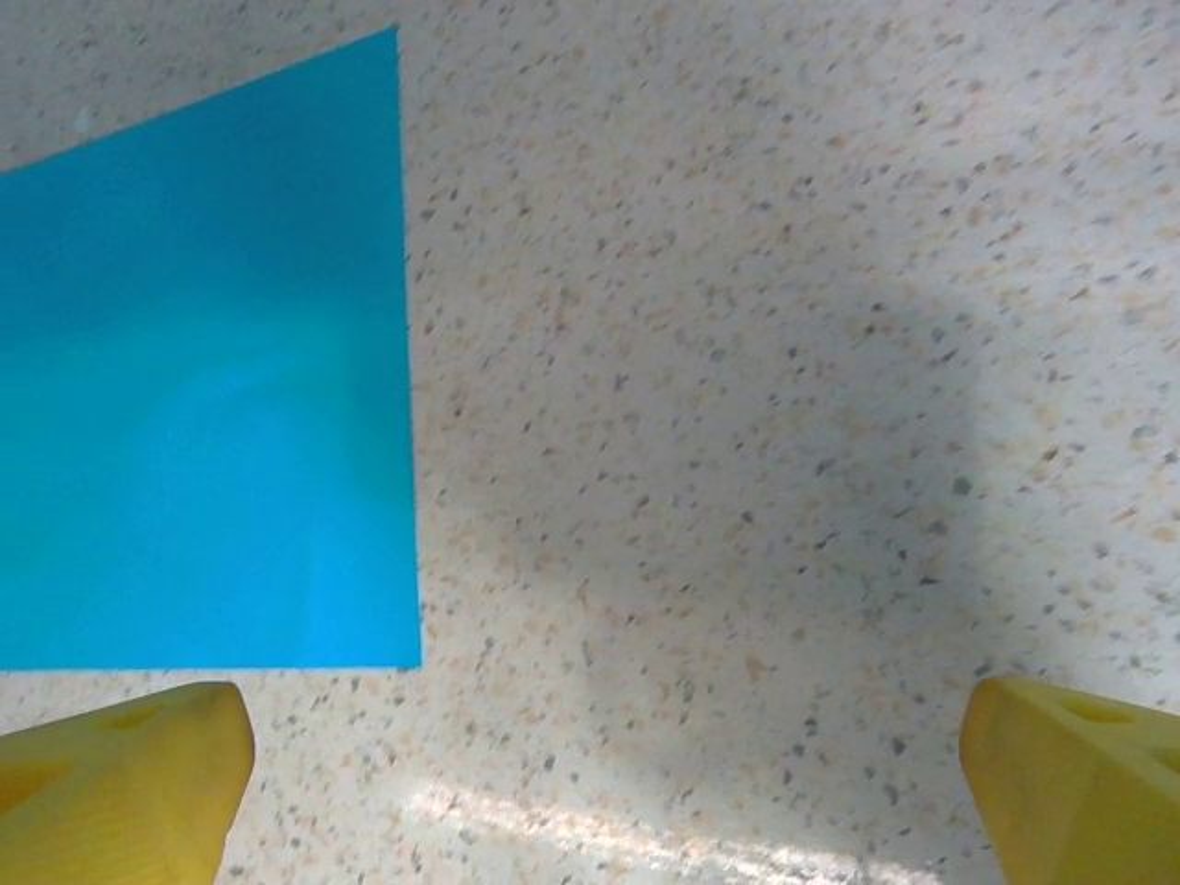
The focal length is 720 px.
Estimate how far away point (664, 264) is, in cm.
18.4
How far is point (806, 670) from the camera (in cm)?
16.2
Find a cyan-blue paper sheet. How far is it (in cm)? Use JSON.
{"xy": [207, 471], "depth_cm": 23.3}
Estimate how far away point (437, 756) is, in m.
0.19
